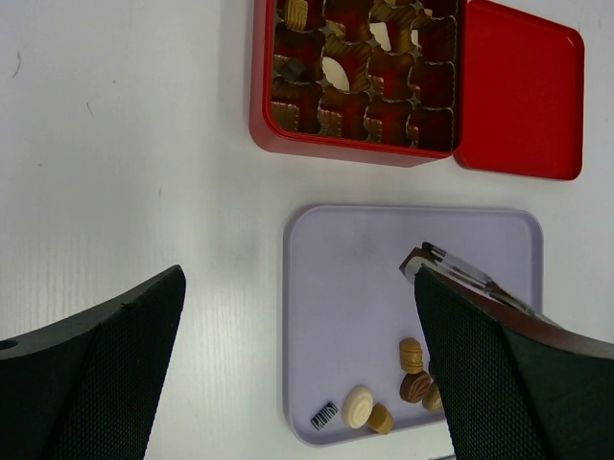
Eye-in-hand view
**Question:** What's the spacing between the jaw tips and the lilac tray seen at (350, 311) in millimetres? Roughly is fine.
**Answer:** I estimate 223 millimeters.

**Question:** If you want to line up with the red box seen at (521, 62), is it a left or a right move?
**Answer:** Should be right.

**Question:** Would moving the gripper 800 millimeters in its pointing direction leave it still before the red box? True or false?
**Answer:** false

